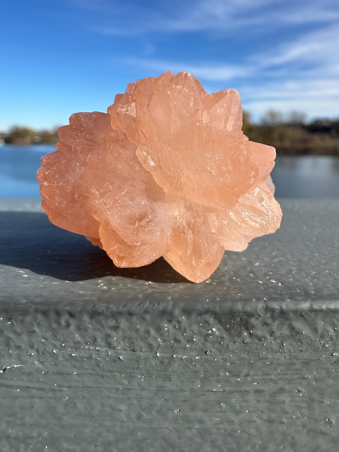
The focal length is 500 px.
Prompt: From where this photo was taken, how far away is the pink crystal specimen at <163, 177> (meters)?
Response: 0.136 m.

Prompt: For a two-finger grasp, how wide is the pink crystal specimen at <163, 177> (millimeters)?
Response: 65 mm.

